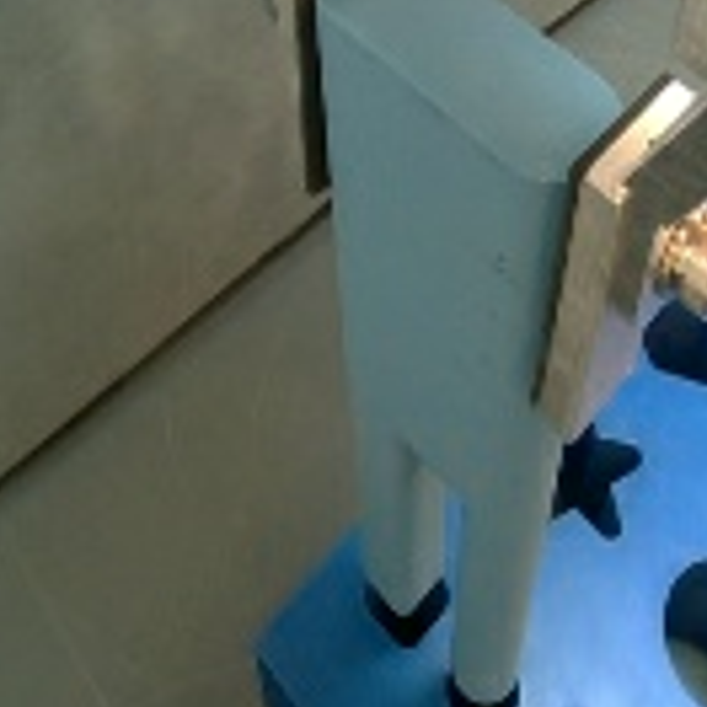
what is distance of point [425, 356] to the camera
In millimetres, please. 155
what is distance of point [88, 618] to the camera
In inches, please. 12.5
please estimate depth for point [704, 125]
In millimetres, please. 100
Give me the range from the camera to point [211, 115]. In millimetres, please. 374
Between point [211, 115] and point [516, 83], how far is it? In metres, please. 0.271
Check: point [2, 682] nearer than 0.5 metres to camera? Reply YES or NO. YES
